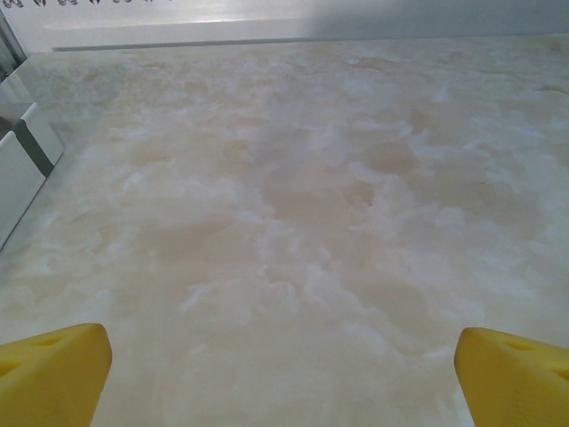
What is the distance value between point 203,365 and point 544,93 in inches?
13.41

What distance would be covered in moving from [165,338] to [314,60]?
0.30 metres

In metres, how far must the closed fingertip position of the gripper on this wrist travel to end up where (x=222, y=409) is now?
0.07

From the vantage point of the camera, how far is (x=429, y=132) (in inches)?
10.37

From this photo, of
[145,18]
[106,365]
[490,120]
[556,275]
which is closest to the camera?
[106,365]

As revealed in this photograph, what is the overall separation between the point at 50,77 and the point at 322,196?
31.8 centimetres

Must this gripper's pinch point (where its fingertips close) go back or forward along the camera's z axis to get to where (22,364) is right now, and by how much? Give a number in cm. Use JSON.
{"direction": "back", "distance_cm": 2.5}

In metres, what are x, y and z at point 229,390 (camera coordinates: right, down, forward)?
(-0.021, 0.074, 0.148)

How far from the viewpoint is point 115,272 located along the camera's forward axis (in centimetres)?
19.1

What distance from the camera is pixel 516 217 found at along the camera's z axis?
205 millimetres

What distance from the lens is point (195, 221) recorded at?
0.700ft

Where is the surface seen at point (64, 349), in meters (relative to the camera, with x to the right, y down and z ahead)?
(-0.047, 0.029, 0.077)

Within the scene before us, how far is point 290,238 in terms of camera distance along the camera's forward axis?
201 millimetres

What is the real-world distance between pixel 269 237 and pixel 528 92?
10.46 inches

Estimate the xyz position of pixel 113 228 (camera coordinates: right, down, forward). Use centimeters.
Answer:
(-10.1, 0.7, 21.2)

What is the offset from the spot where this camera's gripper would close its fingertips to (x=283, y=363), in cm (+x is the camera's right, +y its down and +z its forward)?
(0.1, 3.1, 6.1)

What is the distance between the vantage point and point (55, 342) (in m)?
0.08

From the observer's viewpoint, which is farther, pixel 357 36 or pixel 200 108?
pixel 357 36

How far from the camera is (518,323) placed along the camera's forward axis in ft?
0.53

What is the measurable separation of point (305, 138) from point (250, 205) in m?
0.08

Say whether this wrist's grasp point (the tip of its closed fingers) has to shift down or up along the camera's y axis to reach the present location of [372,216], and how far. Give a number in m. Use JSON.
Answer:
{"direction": "up", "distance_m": 0.034}

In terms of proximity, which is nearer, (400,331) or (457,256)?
(400,331)

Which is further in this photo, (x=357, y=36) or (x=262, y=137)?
(x=357, y=36)

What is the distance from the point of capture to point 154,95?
318 millimetres

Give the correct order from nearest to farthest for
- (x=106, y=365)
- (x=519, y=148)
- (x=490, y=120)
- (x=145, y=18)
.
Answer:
(x=106, y=365) < (x=519, y=148) < (x=490, y=120) < (x=145, y=18)

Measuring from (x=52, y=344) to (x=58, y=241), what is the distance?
6.01 inches

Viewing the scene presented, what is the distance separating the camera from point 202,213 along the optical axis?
218 mm
